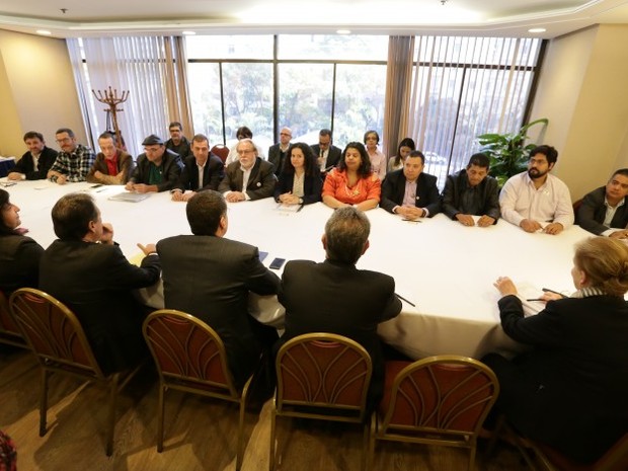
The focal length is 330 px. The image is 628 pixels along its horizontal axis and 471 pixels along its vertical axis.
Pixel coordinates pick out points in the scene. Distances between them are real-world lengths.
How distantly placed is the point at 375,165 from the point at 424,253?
298 cm

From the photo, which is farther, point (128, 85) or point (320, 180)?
point (128, 85)

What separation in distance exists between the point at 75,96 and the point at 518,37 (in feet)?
24.2

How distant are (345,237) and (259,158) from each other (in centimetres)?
210

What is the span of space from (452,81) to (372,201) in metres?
3.40

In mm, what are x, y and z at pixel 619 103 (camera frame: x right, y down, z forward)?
(3383, -1458, 3625)

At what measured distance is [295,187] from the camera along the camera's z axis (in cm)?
299

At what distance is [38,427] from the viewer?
65.6 inches

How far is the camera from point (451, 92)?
497 centimetres

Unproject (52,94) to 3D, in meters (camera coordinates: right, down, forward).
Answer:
(-4.54, -2.44, 5.67)

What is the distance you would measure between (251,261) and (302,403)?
62 cm

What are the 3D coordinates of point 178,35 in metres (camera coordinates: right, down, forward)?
(-2.19, -3.23, 5.30)

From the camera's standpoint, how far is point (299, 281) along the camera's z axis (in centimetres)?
128

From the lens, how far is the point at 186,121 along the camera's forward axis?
5840mm

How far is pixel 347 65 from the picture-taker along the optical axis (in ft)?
16.9

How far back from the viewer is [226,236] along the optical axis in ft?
6.86

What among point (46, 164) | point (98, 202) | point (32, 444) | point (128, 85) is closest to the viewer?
point (32, 444)

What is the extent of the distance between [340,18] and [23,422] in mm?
4820

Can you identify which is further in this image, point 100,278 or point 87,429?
point 87,429

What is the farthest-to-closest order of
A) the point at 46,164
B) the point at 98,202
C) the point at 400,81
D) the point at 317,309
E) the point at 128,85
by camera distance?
1. the point at 128,85
2. the point at 400,81
3. the point at 46,164
4. the point at 98,202
5. the point at 317,309

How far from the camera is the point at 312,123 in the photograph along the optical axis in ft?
18.5

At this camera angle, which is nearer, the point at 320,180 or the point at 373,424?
the point at 373,424

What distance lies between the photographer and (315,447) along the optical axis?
1.62 meters
